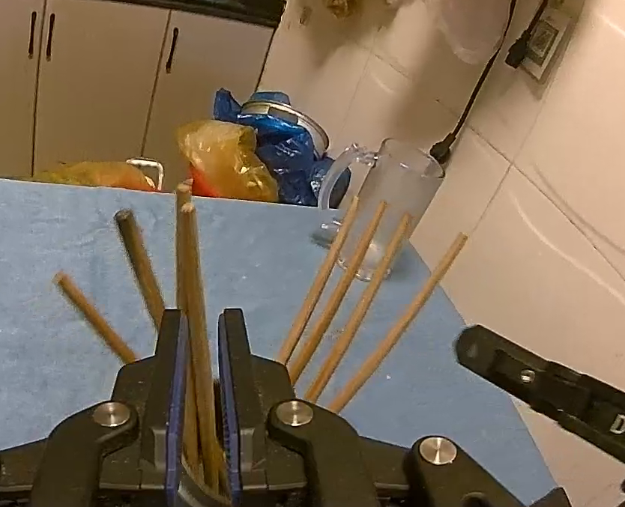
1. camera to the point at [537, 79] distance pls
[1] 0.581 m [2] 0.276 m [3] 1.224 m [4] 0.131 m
[1]
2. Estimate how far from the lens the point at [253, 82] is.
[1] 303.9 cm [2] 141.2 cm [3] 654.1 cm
[2]
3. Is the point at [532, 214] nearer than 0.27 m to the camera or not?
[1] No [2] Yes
[1]
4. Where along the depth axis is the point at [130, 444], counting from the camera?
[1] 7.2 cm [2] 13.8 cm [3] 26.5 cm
[1]
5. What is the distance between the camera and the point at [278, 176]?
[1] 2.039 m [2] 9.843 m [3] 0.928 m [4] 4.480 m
[3]
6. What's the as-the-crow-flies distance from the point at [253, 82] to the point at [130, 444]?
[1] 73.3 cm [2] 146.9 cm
[2]
